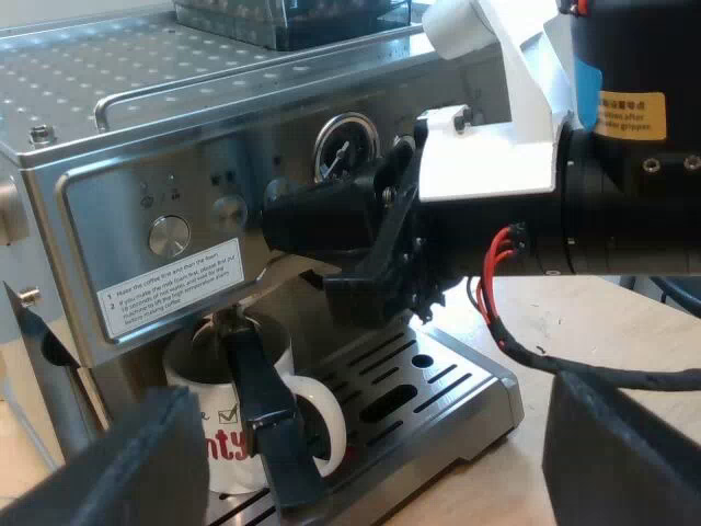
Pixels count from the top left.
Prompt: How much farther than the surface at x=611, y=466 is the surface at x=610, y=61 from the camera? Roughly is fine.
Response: About 110 mm

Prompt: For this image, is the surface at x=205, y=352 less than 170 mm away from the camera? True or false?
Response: False

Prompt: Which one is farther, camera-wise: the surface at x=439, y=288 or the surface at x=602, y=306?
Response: The surface at x=602, y=306

